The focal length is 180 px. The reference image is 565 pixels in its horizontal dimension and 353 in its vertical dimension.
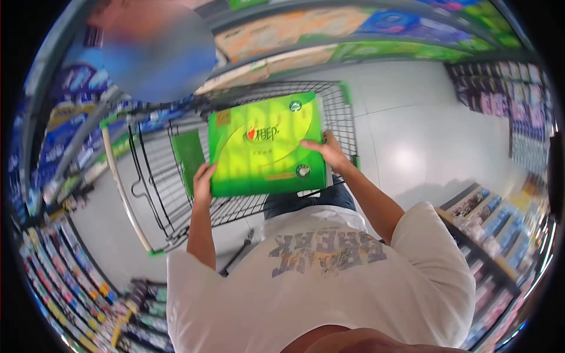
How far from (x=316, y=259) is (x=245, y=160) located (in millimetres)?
311

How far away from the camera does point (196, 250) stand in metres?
0.381

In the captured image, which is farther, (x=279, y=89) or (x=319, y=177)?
(x=279, y=89)

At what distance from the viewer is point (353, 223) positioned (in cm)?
57.3

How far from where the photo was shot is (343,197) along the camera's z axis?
27.30 inches

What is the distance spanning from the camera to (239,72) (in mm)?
769

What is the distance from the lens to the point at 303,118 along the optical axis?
45.0 cm

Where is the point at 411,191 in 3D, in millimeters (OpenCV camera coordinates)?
(1193, 123, 1441)

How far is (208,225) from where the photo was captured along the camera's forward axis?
0.445 meters

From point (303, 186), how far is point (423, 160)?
1535 millimetres

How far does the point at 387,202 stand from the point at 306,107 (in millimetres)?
312

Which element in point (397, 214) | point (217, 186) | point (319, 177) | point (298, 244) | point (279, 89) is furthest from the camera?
point (279, 89)

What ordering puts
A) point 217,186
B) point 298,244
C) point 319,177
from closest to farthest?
point 298,244 → point 319,177 → point 217,186

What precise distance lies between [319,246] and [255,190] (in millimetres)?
241

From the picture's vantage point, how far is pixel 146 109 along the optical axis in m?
0.673

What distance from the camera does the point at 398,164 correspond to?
1.366 m

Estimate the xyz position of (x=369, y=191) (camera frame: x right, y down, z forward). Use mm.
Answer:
(190, 29, 387)

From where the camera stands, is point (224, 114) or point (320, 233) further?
point (224, 114)

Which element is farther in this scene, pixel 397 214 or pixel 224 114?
pixel 224 114

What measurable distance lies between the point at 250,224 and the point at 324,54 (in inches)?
52.83

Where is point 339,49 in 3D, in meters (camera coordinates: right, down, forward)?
(0.311, -0.764, 0.840)

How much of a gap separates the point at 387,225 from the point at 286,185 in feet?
0.877

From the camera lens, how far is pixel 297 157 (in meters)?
0.448
